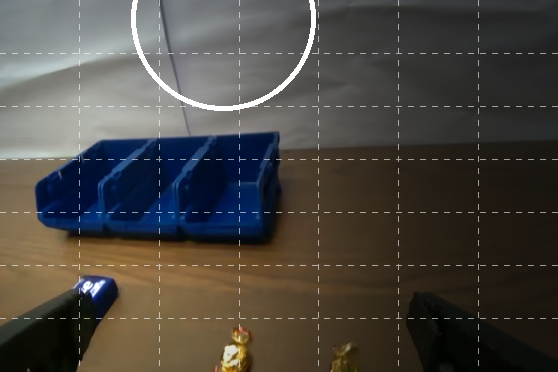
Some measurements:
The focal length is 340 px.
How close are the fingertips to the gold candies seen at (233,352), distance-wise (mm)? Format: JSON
{"answer_mm": 189}
